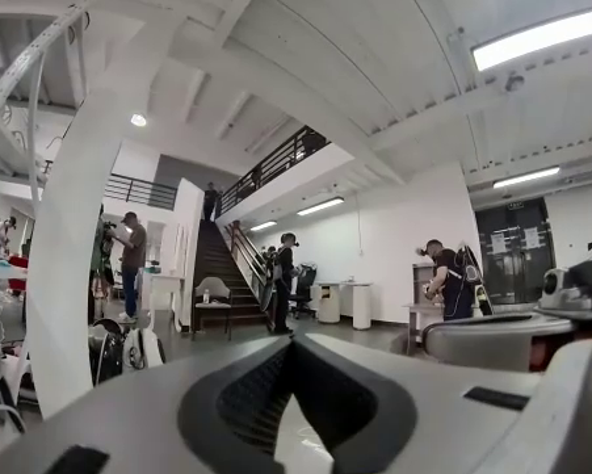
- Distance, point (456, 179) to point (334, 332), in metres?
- Around 2.729 metres, point to point.
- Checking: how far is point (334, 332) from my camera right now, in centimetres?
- About 257.0 centimetres from the camera.
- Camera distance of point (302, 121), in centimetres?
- Depth: 167.6 centimetres.
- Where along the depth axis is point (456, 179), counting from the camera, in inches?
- Roughly 90.9 inches from the viewpoint.
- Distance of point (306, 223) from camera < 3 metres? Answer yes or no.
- no
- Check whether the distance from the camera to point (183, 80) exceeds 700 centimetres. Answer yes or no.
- no
